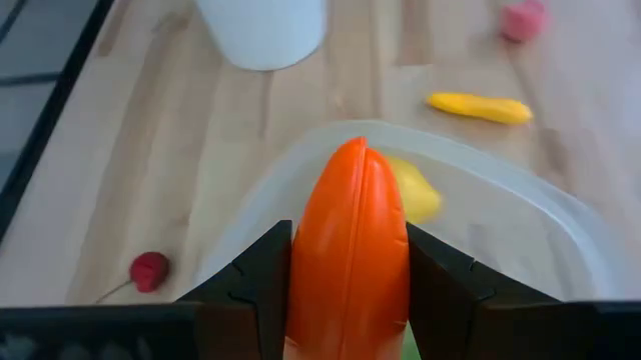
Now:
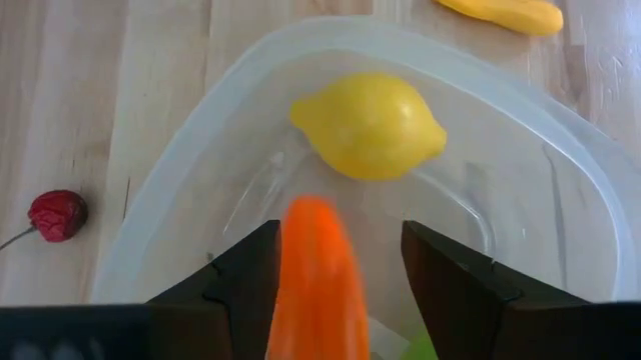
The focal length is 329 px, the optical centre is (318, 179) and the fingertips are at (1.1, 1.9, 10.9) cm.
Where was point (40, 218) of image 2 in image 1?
[136, 272]
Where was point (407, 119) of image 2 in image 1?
[408, 186]
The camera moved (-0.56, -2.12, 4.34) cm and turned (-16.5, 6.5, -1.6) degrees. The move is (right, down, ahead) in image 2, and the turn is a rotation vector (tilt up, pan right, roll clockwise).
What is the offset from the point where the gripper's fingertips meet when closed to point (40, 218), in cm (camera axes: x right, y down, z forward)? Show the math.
In image 1: (136, 272)
Lens distortion: small
With the camera's turn undone = (136, 272) rotated by (16.5, -6.5, 1.6) degrees = (91, 172)
Shift in x = 91 - 40 = 51 px
Pixels from centre = 91 - 318 = -227 px
Depth = (focal length * move right - pixels from centre * move ahead) / shift = (329 * (-0.56) - (-227) * 4.34) / 51 = (-184.24 - (-985.18)) / 51 = 800.94 / 51 = 15.7 cm
Right of the camera: about -13.5 cm
Down from the camera: about 1.9 cm
From the fingertips = (right, down, depth) - fingertips = (-13.5, 1.9, 15.7) - (1.1, 1.9, 10.9) = (-14.6, 0.0, 4.8) cm
Between the fingers? no
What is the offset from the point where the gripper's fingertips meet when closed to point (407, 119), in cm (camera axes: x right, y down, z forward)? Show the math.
In image 1: (408, 186)
Lens distortion: small
With the camera's turn undone = (408, 186) rotated by (16.5, -6.5, 1.6) degrees = (372, 92)
Shift in x = 372 - 407 = -35 px
Pixels from centre = 372 - 318 = 54 px
Depth = (focal length * move right - pixels from centre * move ahead) / shift = (329 * (-0.56) - 54 * 4.34) / (-35) = (-184.24 - 234.36) / (-35) = -418.6 / (-35) = 12.0 cm
Right of the camera = (x - centre x) * depth / focal length = (407 - 318) * 12.0 / 329 = 3.2 cm
Down from the camera = (y - centre y) * depth / focal length = (119 - 179) * 12.0 / 329 = -2.2 cm
From the fingertips = (right, down, depth) - fingertips = (3.2, -2.2, 12.0) - (1.1, 1.9, 10.9) = (2.1, -4.1, 1.1) cm
Between the fingers? no
